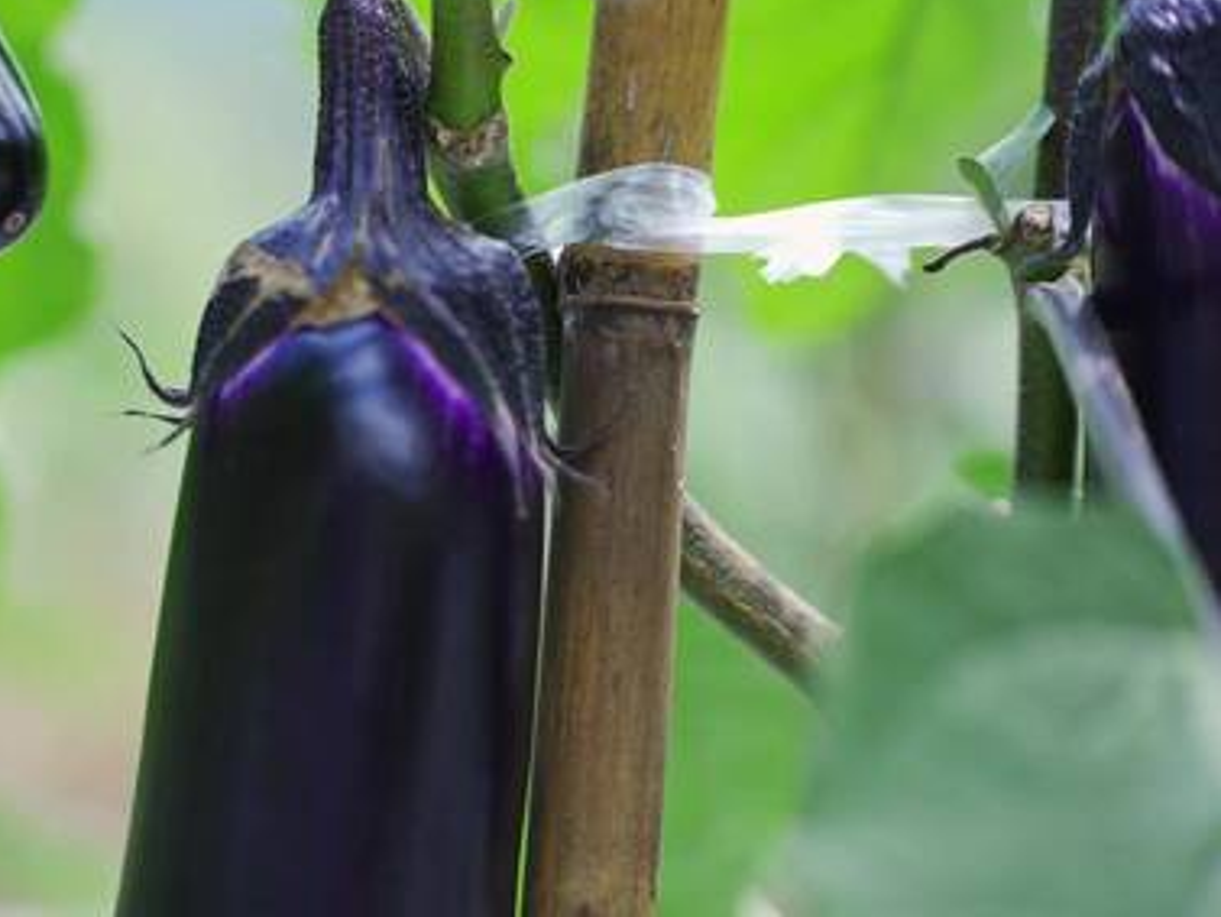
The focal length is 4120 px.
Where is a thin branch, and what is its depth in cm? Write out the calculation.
Location: (753, 601)
Edge pixels: (688, 533), (817, 665)
Size in pixels = sqrt((817 - 688)^2 + (665 - 533)^2) = 185 px
Physical size: about 2.2 cm
Distance from the camera = focal length * physical size / size in pixels = 4120 * 2.2 / 185 = 49.0 cm
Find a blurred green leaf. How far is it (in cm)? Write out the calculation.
Location: (1008, 166)
Edge pixels: (986, 208), (1044, 105)
Size in pixels = sqrt((1044 - 986)^2 + (208 - 105)^2) = 118 px
Physical size: about 1.4 cm
Distance from the camera = focal length * physical size / size in pixels = 4120 * 1.4 / 118 = 48.9 cm
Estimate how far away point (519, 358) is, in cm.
44.6
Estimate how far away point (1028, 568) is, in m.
0.376
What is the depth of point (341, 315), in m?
0.441
